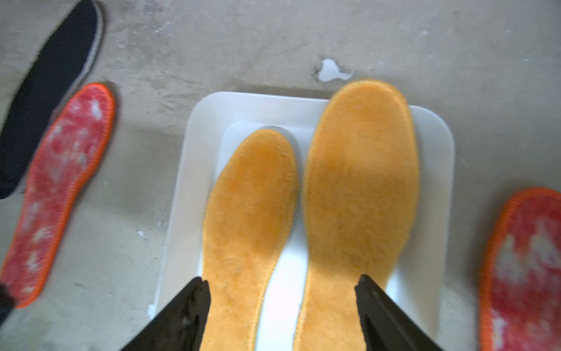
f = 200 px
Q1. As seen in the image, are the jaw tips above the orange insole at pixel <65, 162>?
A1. no

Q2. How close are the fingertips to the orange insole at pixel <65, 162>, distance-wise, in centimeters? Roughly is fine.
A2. 27 cm

